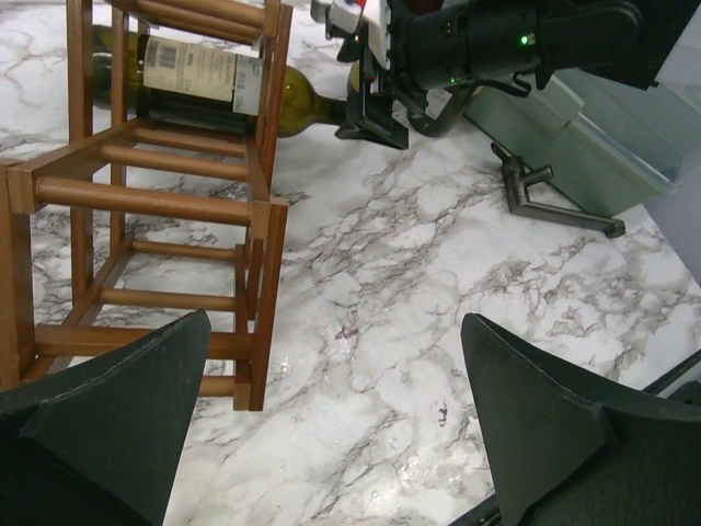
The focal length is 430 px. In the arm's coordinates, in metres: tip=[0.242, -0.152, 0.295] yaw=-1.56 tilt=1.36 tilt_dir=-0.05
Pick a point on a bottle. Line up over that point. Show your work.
Bottle: pixel (196, 82)
Going straight down, the gripper lands at: (253, 424)
Error right in the picture ≈ -0.094 m
Error up in the picture ≈ 0.280 m
Picture right, in the arm's axes = (cos(yaw), sin(yaw)) = (cos(-1.56), sin(-1.56)) = (0.011, -1.000)
Picture up, in the arm's axes = (-sin(yaw), cos(yaw)) = (1.000, 0.011)
Move = error right * picture right + error up * picture up = -0.094 * (0.011, -1.000) + 0.280 * (1.000, 0.011) = (0.279, 0.097) m
Goal = tip + move = (0.242, -0.152) + (0.279, 0.097) = (0.521, -0.055) m
Distance to move = sqrt(0.279^2 + 0.097^2) = 0.295 m
Lined up before the move (within 0.02 m)? 0.295 >= 0.02, so no
